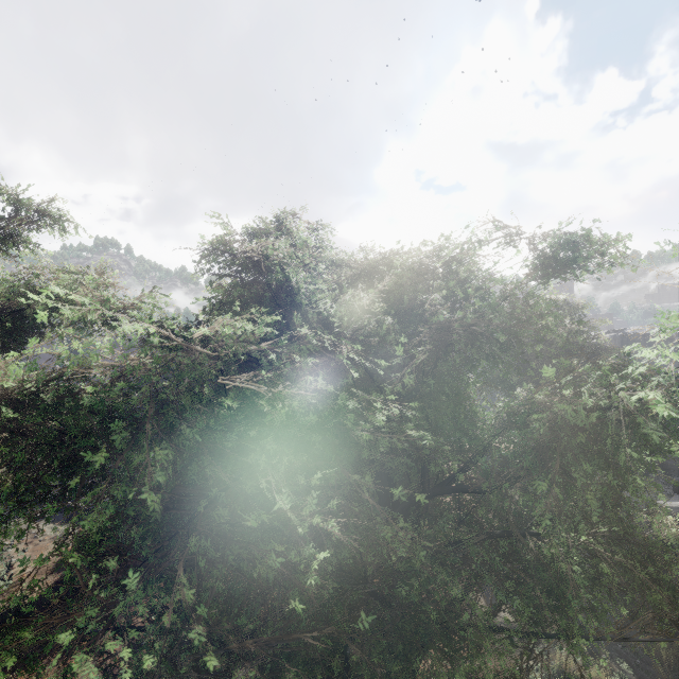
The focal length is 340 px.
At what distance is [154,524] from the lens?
202 centimetres

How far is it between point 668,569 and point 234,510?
438 centimetres

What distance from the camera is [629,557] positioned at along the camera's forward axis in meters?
3.50

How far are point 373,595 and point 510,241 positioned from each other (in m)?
3.58

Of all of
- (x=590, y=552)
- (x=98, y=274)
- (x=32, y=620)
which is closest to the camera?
(x=32, y=620)

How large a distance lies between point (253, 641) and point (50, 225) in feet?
29.6

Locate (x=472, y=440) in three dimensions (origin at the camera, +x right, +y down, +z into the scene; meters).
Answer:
(1.48, 1.13, 3.78)

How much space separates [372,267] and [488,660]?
5622mm

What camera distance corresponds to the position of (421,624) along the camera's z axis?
2.62 meters

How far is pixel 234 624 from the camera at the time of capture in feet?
4.78

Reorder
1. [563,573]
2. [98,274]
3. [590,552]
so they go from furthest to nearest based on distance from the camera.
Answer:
[98,274], [590,552], [563,573]

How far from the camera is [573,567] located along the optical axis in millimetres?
3385

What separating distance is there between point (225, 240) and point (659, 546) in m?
5.64

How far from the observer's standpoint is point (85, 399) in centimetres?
154

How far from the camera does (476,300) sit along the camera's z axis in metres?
3.41

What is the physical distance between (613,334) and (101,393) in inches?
1385

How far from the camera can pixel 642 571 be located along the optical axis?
11.3 feet

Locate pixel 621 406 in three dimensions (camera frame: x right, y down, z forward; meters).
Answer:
(1.19, 0.29, 1.44)

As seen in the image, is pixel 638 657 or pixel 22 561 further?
pixel 638 657

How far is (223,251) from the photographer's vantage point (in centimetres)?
406

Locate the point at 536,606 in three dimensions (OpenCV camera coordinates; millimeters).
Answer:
(2116, 2869, 3650)

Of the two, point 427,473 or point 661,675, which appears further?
point 661,675

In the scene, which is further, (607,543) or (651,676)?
(651,676)
